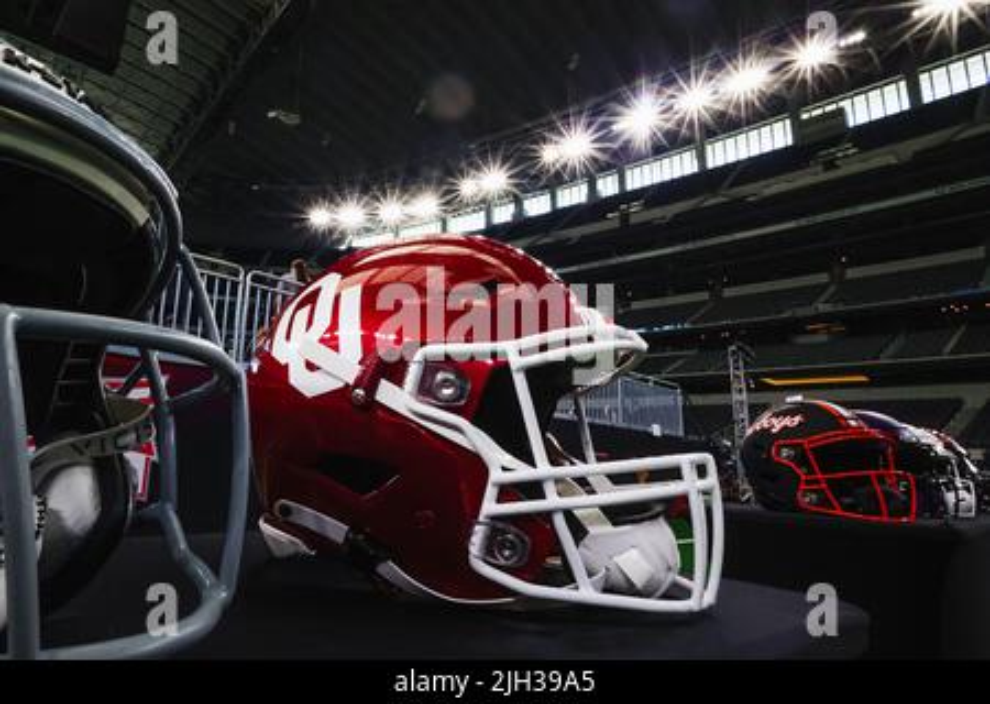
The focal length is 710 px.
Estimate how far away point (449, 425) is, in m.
0.665
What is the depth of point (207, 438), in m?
1.429
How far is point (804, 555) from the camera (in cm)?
105.3
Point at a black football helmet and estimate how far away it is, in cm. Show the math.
Position in the image: (826, 465)
Endpoints: (746, 436), (916, 498)
Size in the image = √((916 − 746)² + (498 − 436)²) = 181 px
True size ≈ 32.0 cm
Distance from the camera = focal length × true size / size in the image = 710 × 32.0 / 181 = 125.5 cm
